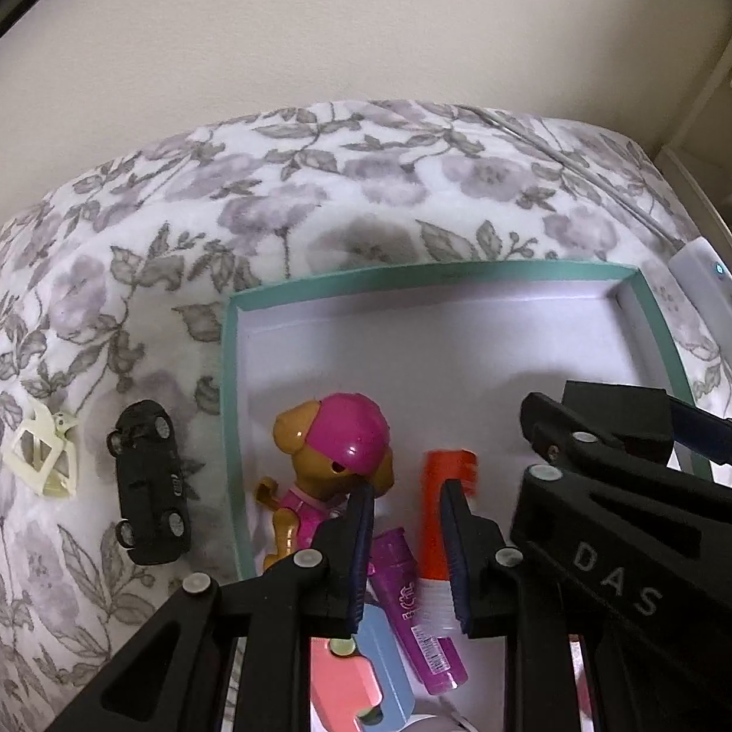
Q1. If a printed copy of the photo were rotated by 180 degrees twice, where would the black toy car be, left or right?
A1. left

Q2. Pick the item nearer the photo's right edge: the purple tube or the black toy car?
A2. the purple tube

Q3. In image coordinates where y increases downward, which object has the smaller y value: the purple tube or the pink cap at 350,432?
A3. the pink cap

